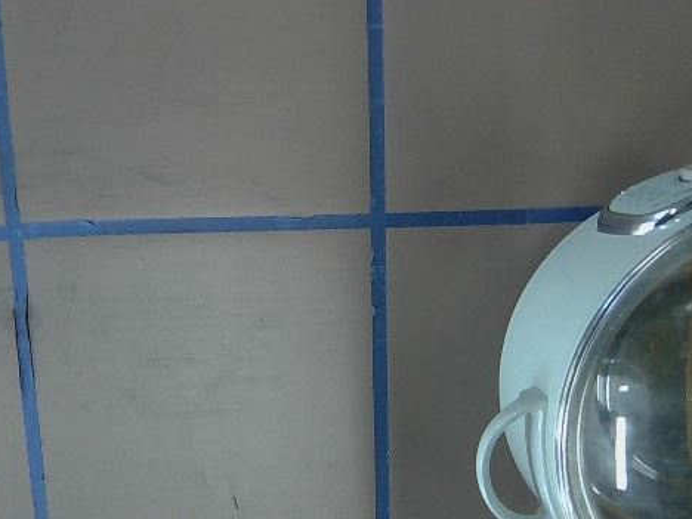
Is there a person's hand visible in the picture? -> No, there isn't.
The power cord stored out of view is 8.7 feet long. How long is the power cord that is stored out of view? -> The power cord is 8.7 feet long.
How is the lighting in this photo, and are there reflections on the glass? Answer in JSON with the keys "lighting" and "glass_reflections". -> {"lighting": "somewhat dim", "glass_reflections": true}
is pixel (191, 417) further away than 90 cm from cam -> nope
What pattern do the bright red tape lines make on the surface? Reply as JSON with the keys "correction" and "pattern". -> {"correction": "The tape lines are blue, not red.", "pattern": "grid"}
